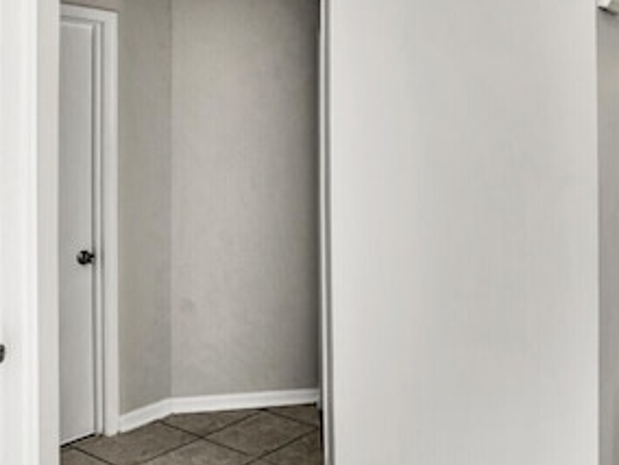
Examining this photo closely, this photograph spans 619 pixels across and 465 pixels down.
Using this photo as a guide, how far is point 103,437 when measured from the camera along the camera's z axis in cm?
395

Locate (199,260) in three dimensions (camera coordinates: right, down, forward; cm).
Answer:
(-59, 14, 414)

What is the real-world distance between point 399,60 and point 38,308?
139 centimetres

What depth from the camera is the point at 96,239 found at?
385 centimetres

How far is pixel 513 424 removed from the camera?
8.68 ft

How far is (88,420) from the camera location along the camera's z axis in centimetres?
396

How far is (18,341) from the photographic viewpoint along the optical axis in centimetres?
212

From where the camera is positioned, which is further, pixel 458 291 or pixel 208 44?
pixel 208 44

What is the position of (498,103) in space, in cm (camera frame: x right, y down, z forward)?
(72, -49, 250)

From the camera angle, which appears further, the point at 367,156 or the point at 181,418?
the point at 181,418

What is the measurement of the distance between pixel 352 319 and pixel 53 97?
1220 mm

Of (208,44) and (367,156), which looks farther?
(208,44)

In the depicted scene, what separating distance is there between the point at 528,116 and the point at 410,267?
0.74m

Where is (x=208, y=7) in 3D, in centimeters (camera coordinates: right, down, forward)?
(-55, -128, 398)

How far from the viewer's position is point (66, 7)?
11.7ft

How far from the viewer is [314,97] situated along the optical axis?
4044 mm

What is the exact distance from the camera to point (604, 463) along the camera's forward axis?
2.74 m

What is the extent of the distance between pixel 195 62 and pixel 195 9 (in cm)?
29

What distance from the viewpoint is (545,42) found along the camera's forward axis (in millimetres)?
2484

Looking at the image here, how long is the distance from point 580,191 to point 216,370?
2.46m

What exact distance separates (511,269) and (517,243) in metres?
0.10
